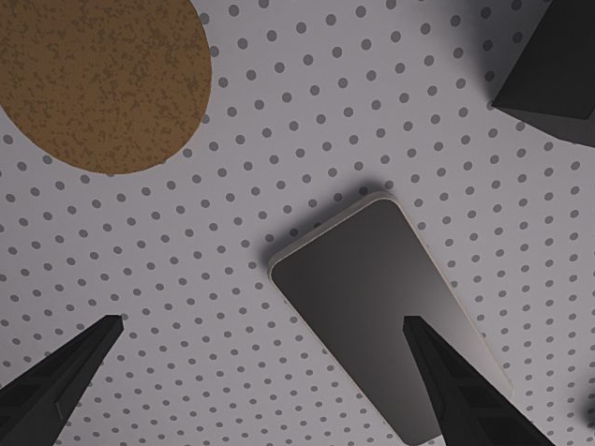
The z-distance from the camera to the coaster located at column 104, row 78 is 0.161 m.
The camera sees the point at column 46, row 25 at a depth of 0.153 m.
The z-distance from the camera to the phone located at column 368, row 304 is 0.199 m.
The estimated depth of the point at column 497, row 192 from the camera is 0.187 m.
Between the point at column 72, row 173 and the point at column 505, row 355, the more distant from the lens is the point at column 505, row 355.
